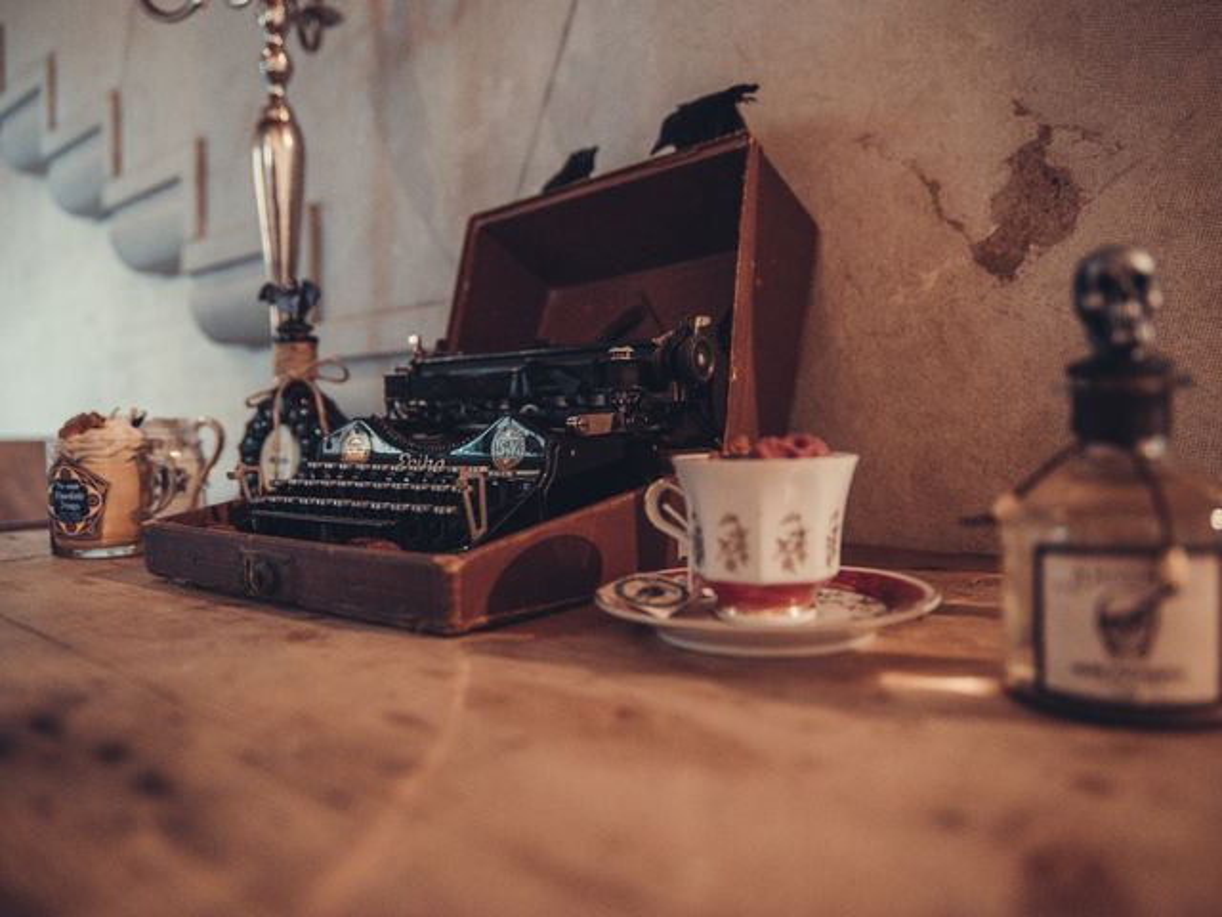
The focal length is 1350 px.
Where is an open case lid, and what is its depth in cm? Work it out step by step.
Location: (653, 268)
Edges: (463, 260), (810, 276)
Apparent size = sqrt((810 - 463)**2 + (276 - 260)**2) = 347 px
True size ~ 22.9 cm
Depth = focal length * true size / apparent size = 1350 * 22.9 / 347 = 89.1 cm
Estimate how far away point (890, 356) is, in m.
0.83
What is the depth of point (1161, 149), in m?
0.72
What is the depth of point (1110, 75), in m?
0.73
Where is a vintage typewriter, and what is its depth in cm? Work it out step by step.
Location: (503, 442)
Edges: (243, 522), (724, 373)
Apparent size = sqrt((724 - 243)**2 + (522 - 373)**2) = 504 px
True size ~ 27.0 cm
Depth = focal length * true size / apparent size = 1350 * 27.0 / 504 = 72.3 cm
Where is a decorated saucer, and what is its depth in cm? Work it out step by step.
Location: (812, 637)
Edges: (598, 606), (938, 602)
Apparent size = sqrt((938 - 598)**2 + (606 - 602)**2) = 340 px
True size ~ 14.5 cm
Depth = focal length * true size / apparent size = 1350 * 14.5 / 340 = 57.6 cm
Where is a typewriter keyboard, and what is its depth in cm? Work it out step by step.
Location: (392, 503)
Edges: (251, 507), (537, 484)
Apparent size = sqrt((537 - 251)**2 + (507 - 484)**2) = 287 px
True size ~ 14.6 cm
Depth = focal length * true size / apparent size = 1350 * 14.6 / 287 = 68.7 cm
